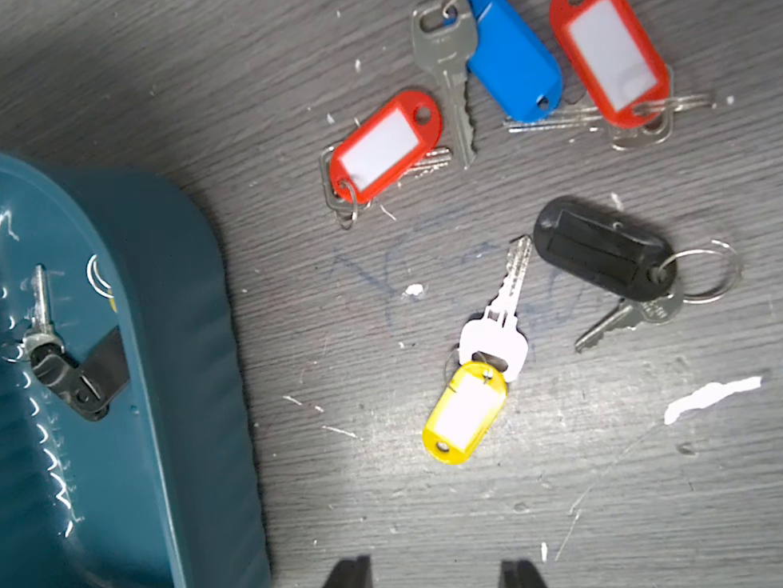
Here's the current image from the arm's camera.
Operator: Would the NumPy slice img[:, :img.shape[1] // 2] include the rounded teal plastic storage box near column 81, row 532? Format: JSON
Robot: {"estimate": "yes"}
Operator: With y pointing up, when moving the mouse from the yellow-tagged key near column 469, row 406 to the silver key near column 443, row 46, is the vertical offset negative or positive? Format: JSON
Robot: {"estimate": "positive"}
